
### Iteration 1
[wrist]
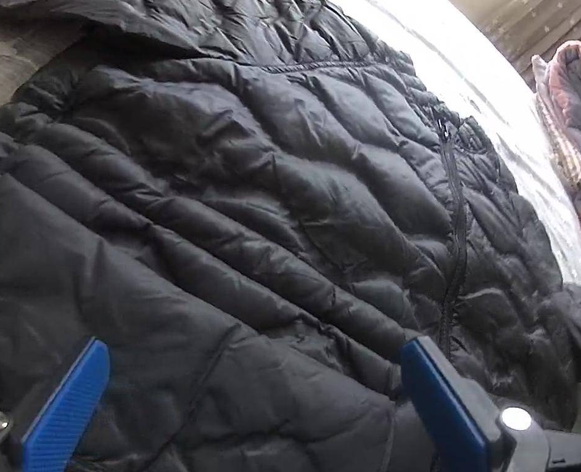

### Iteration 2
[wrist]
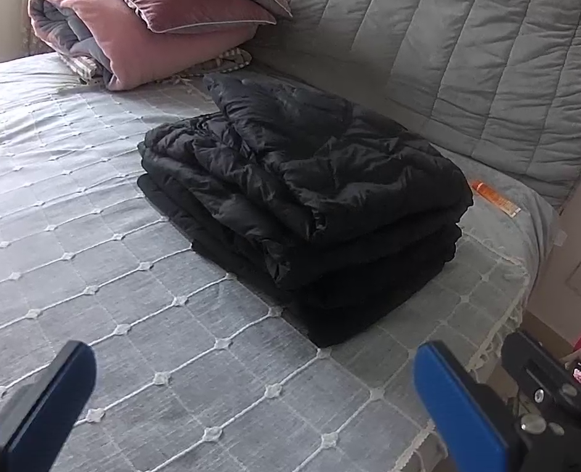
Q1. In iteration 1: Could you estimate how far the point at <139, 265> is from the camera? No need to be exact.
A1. 139 millimeters.

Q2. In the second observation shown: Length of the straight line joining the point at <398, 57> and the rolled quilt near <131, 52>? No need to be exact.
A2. 693 millimeters.

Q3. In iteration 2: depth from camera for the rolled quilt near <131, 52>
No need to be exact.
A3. 829 millimeters.

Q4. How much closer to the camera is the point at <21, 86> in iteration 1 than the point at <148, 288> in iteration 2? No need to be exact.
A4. 272 millimeters.

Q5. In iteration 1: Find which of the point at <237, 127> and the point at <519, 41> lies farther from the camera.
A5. The point at <519, 41>.

